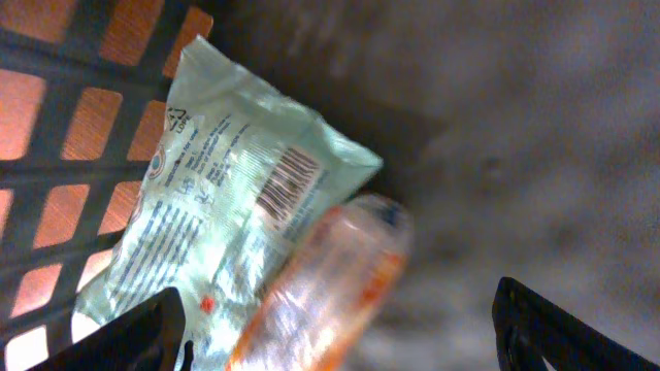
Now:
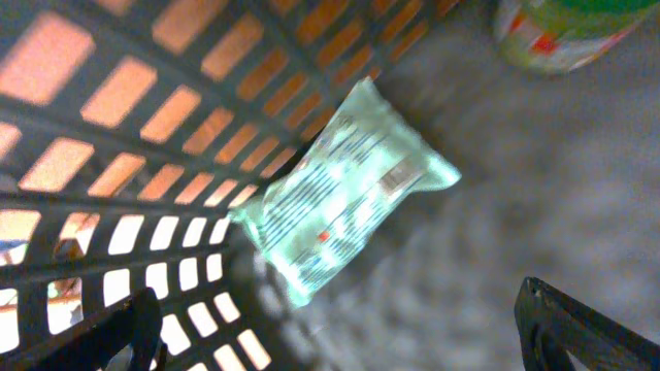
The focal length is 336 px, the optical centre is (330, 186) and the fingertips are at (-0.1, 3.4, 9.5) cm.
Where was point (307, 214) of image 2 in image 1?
[174, 278]
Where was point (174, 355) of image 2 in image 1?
out of view
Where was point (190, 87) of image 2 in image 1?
out of view
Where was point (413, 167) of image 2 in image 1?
[305, 160]
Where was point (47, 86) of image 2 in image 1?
out of view
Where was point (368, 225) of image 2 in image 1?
[263, 270]
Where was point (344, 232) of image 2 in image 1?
[233, 290]
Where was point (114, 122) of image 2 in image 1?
out of view
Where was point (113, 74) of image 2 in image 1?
out of view
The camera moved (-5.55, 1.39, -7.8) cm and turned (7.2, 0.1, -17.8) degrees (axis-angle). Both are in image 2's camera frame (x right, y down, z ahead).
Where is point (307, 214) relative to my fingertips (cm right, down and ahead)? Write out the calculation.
Same point in image 1: (174, 278)
Lens distortion: small
Corrected for the turn = (174, 278) rotated by (-7.2, -0.1, 17.8) degrees = (140, 269)
Disparity in x = 140 - 307 = -167 px
Pixels from centre = 140 - 330 = -190 px
Depth = (focal length * move right - pixels from centre * move ahead) / disparity = (336 * (-5.55) - (-190) * (-7.8)) / (-167) = (-1864.8 - 1482) / (-167) = -3346.8 / (-167) = 20.0 cm
Right of the camera = (x - centre x) * depth / focal length = (307 - 330) * 20.0 / 336 = -1.4 cm
Down from the camera = (y - centre y) * depth / focal length = (214 - 186) * 20.0 / 336 = 1.7 cm
Offset = (right, down, depth) - fingertips = (-1.4, 1.7, 20.0) - (-0.1, 3.4, 9.5) = (-1.3, -1.7, 10.5) cm
Between the fingers? no
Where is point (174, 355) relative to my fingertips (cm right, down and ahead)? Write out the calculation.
Same point in image 1: out of view, so can't triangulate
Depth ~ 17.5 cm
Right of the camera = (x - centre x) * depth / focal length = (174 - 330) * 17.5 / 336 = -8.1 cm
Down from the camera = (y - centre y) * depth / focal length = (355 - 186) * 17.5 / 336 = 8.8 cm
Offset = (right, down, depth) - fingertips = (-8.1, 8.8, 17.5) - (-0.1, 3.4, 9.5) = (-8.0, 5.4, 8.0) cm
Between the fingers? no
